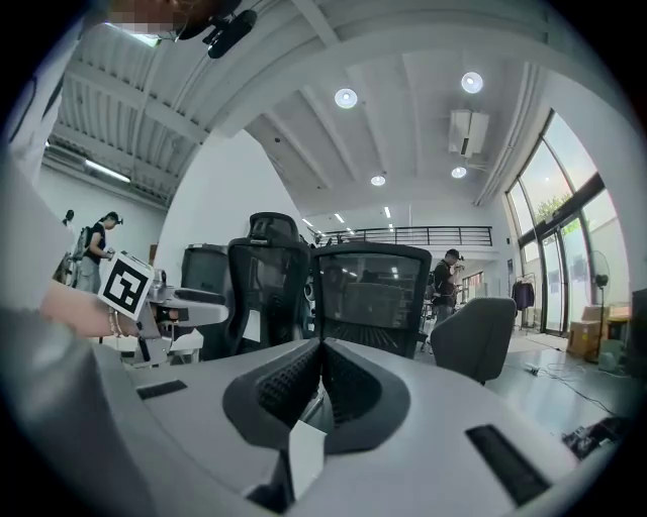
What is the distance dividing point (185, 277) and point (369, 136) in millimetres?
5736

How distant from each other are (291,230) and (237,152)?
1977mm

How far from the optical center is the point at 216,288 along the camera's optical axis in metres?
1.037

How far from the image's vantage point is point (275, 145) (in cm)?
429.3

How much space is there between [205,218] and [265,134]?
4.409 metres

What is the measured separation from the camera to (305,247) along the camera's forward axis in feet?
2.361

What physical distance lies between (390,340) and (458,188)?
6.741 m

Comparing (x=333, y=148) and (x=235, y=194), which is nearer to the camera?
(x=235, y=194)

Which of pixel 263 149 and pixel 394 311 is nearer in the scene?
pixel 394 311

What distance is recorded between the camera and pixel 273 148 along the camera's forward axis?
4.414 metres

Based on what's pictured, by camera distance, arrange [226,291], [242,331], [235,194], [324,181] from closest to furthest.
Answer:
1. [242,331]
2. [226,291]
3. [235,194]
4. [324,181]

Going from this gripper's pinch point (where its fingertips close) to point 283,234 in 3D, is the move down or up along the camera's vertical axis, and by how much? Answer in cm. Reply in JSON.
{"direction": "up", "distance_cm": 19.0}

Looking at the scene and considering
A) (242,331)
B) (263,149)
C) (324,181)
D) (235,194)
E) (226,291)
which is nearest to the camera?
(242,331)

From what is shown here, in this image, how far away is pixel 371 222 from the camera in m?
6.059

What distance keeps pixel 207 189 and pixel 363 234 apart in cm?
553.4

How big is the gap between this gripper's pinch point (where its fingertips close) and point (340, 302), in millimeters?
570

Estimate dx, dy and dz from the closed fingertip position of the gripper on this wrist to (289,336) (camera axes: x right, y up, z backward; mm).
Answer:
(-180, -356, -664)

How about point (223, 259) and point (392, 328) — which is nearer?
point (392, 328)

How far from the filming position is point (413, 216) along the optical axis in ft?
17.226

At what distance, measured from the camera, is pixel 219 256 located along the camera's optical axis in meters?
1.069

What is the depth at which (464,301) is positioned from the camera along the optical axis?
4616mm

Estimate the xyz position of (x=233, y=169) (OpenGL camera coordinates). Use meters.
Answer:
(-1.225, 1.246, -1.694)

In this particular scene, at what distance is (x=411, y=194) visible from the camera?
5081mm

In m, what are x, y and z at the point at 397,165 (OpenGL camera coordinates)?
(2.682, 3.517, -4.704)

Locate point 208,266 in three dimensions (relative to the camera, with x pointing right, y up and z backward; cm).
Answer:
(-92.6, -3.7, -105.8)

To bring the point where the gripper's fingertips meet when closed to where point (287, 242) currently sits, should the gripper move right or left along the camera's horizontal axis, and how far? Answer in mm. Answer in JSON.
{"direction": "left", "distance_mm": 170}

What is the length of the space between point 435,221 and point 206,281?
21.762ft
